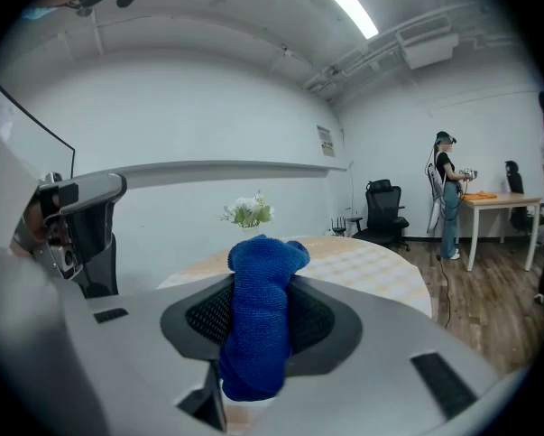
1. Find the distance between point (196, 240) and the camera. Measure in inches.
about 45.7 in
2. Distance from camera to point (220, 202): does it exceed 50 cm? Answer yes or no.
yes
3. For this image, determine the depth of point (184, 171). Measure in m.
about 1.083 m
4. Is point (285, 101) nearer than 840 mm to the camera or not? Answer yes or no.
no
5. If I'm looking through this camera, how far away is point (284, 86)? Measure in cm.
about 156.6 cm
